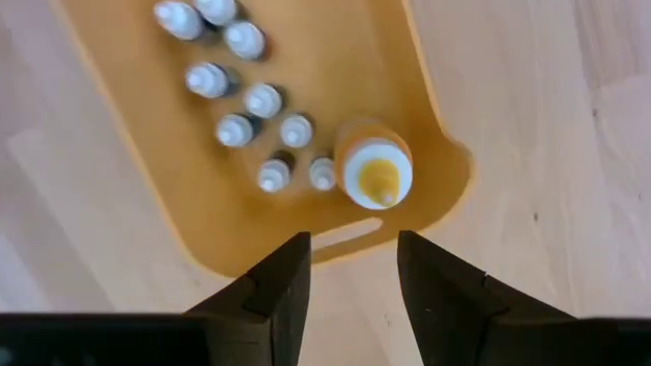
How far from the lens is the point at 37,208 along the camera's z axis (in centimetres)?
25.5

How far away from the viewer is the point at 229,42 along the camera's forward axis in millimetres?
174

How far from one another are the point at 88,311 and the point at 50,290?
34 mm

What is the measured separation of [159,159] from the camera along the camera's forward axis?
0.162 m

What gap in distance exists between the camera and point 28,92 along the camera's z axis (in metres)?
0.233

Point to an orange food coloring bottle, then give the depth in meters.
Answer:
(375,173), 0.135 meters

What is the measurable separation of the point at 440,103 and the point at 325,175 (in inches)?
3.71

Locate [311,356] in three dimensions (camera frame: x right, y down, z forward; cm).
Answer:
(-1.1, 14.5, 28.0)

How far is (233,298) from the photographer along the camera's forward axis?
0.203 ft

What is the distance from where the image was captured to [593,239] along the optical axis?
0.245 meters

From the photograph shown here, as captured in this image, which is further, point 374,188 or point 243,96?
point 243,96

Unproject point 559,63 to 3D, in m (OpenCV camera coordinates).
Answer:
(0.151, -0.077, 0.216)

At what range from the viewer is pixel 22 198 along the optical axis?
253mm

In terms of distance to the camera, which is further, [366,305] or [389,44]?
[366,305]

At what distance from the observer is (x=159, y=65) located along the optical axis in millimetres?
185

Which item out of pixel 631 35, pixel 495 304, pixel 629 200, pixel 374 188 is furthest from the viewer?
pixel 629 200

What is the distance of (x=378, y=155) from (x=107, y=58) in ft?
0.421

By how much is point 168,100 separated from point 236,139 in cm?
4.2
